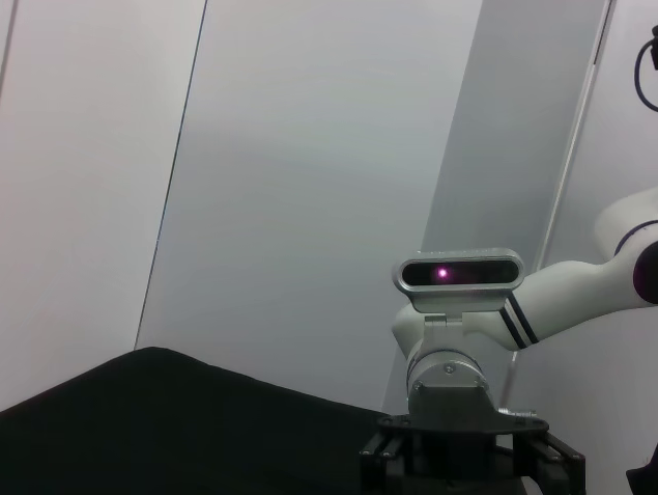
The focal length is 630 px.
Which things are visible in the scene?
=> A white robot arm, a camera module, a black gripper, a black draped surface, pale panels and a dark cable are visible.
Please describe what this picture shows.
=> A white robotic arm with a silver camera module and a black gripper stands beside a black cloth-like surface, in front of pale wall panels.
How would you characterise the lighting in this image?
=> Soft, even and fairly dim.
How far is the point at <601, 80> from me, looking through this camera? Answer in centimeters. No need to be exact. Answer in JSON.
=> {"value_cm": 143}
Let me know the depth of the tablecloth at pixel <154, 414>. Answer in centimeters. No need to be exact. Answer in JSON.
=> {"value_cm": 75}
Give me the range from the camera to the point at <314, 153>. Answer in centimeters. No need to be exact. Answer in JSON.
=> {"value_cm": 92}
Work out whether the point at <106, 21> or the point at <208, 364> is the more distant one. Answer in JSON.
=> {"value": "point at <208, 364>"}
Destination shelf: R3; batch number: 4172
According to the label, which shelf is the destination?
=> The destination shelf is R3.
